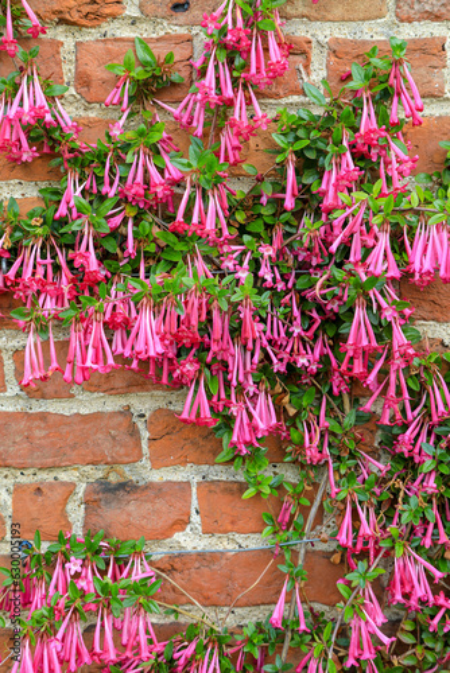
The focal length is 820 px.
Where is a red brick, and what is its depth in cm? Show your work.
Pixel: (241, 576)
Endpoints: (152, 564), (338, 578)
Size in pixels = sqrt((338 - 152)^2 + (578 - 564)^2) = 187 px
Real size ≈ 20.7 cm
Depth = focal length * real size / size in pixels = 820 * 20.7 / 187 = 90.8 cm
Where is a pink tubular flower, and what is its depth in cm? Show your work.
Pixel: (279, 609)
Endpoints: (275, 627), (286, 578)
Size in pixels = sqrt((286 - 275)^2 + (627 - 578)^2) = 50 px
Real size ≈ 5.4 cm
Depth = focal length * real size / size in pixels = 820 * 5.4 / 50 = 88.6 cm
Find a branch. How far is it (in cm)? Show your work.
Pixel: (302, 559)
Endpoints: (282, 661), (326, 471)
Size in pixels = sqrt((326 - 282)^2 + (661 - 471)^2) = 195 px
Real size ≈ 21.5 cm
Depth = focal length * real size / size in pixels = 820 * 21.5 / 195 = 90.4 cm
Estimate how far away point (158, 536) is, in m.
0.913
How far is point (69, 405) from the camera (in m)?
0.917
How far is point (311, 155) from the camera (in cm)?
87.5
